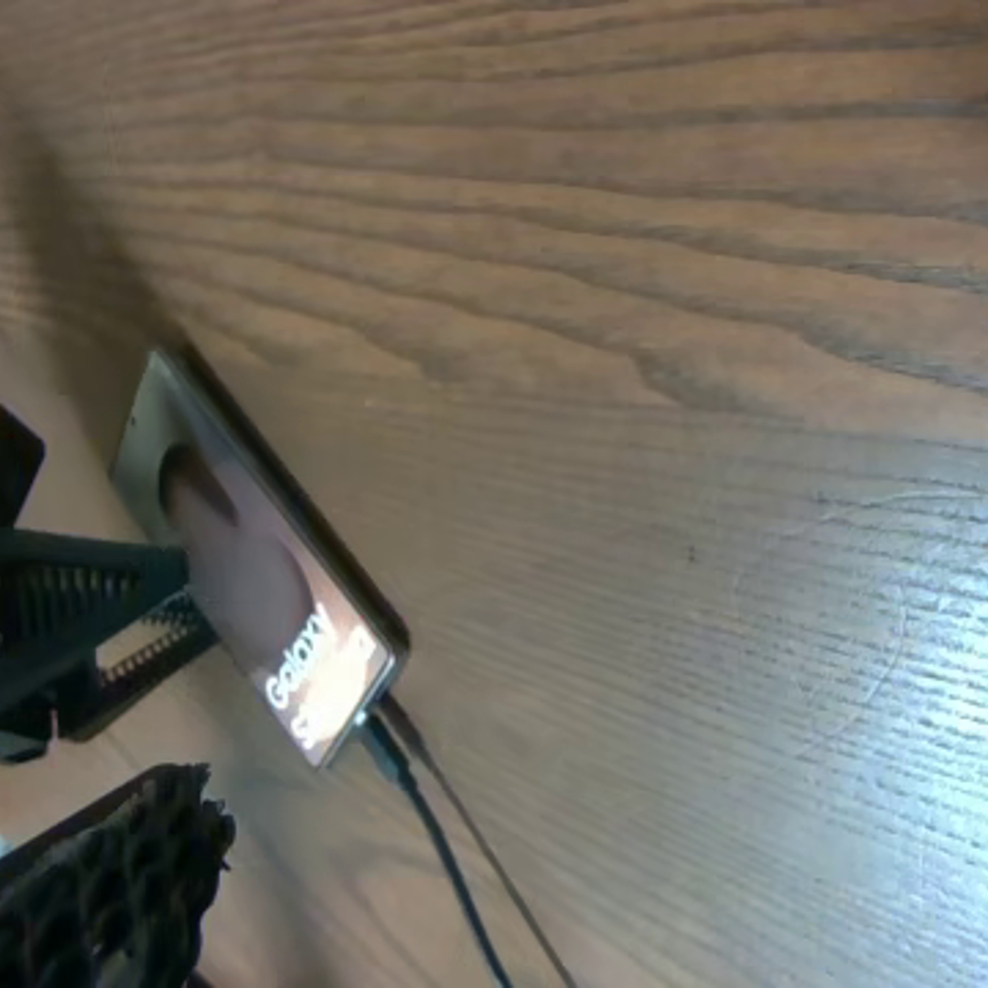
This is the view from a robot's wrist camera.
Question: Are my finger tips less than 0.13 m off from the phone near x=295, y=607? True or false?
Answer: False.

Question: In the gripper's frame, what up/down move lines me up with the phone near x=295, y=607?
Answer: 0.102 m down.

